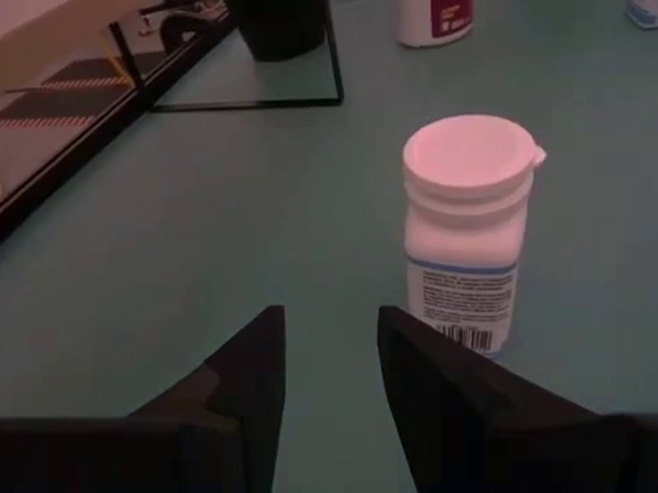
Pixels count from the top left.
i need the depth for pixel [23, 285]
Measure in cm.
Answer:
Approximately 26.8cm.
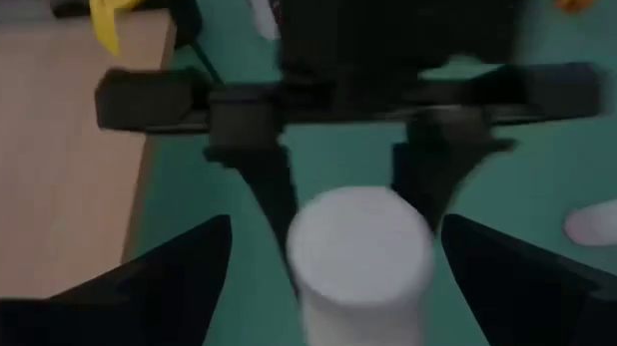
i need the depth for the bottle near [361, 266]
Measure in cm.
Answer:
Approximately 8.6cm.
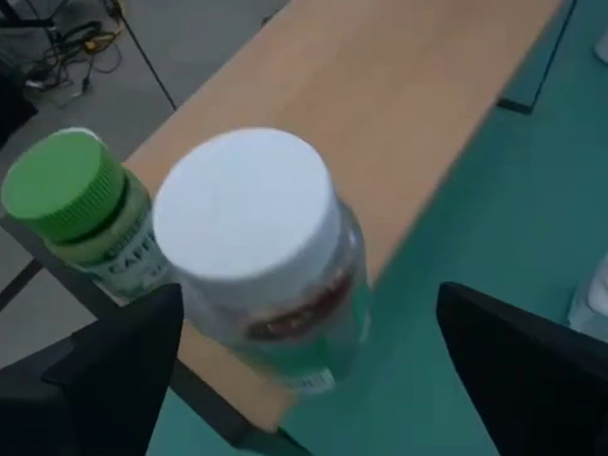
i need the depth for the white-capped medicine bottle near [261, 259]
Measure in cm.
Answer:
Approximately 10.0cm.
